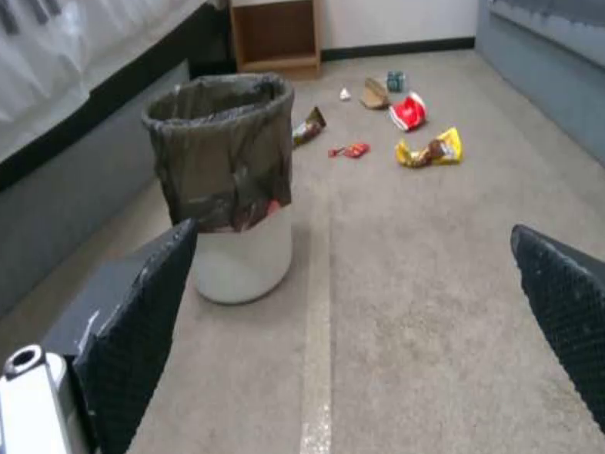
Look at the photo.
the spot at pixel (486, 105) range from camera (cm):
130.6
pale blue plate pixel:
no pale blue plate in view
